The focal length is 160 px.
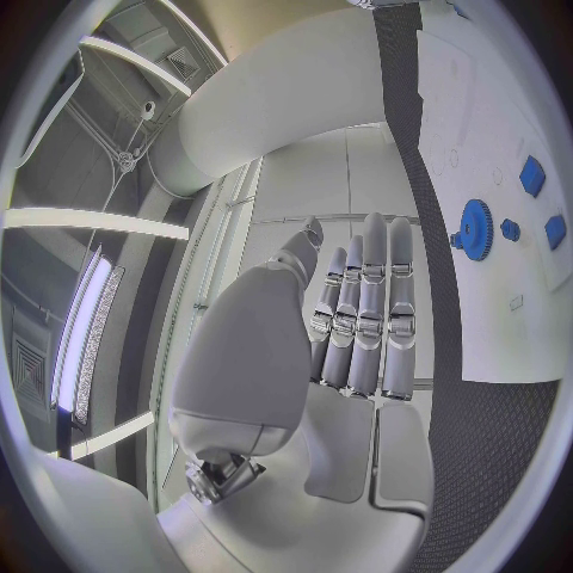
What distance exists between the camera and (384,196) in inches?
40.53

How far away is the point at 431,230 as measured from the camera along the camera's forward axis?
0.832 feet

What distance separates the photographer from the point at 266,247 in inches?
49.03

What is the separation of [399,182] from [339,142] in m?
0.693

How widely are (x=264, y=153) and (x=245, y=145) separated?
0.195 metres

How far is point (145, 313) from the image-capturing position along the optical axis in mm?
1218

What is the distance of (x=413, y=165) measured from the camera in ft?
0.939

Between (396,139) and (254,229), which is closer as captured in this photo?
(396,139)

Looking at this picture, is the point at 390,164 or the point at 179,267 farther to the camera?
the point at 179,267

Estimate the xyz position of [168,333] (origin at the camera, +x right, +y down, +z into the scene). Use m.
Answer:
(-1.117, 0.337, 1.260)

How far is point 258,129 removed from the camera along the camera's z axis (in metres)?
1.134

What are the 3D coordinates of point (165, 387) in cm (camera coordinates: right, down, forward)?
(-114.9, 73.8, 115.7)

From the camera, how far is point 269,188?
4.777 ft

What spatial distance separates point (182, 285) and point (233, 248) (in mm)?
655

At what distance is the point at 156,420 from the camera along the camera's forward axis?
100.8 cm

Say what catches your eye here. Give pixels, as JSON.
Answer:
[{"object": "blue gear", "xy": [475, 228]}, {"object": "board", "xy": [500, 297]}]

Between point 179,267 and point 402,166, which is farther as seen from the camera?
point 179,267

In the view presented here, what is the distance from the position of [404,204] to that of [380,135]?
779mm
